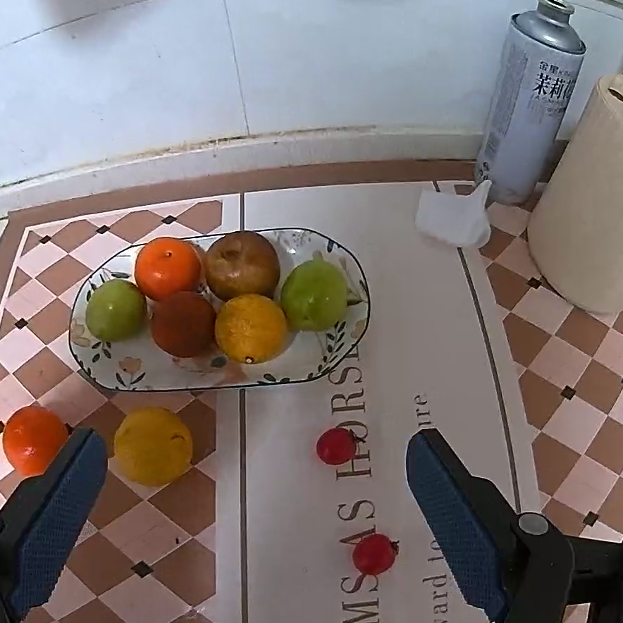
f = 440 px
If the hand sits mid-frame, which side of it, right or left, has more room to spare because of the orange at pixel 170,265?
right
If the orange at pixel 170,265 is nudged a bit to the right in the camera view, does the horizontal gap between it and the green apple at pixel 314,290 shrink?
yes
